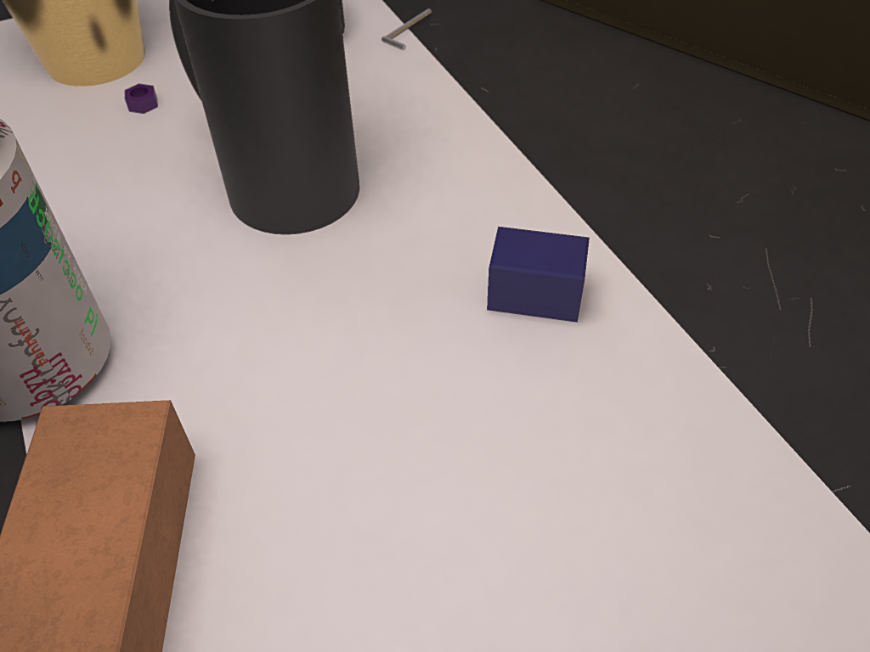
Ranking the nut seen at [141, 98] and the spot at pixel [813, 649] by depth, the farther comes out as the nut seen at [141, 98].
From where the picture was taken, the hex key seen at [403, 29] is about 51 centimeters away.
The mug seen at [273, 106] lies at a distance from the block seen at [537, 273] of about 13 centimeters.
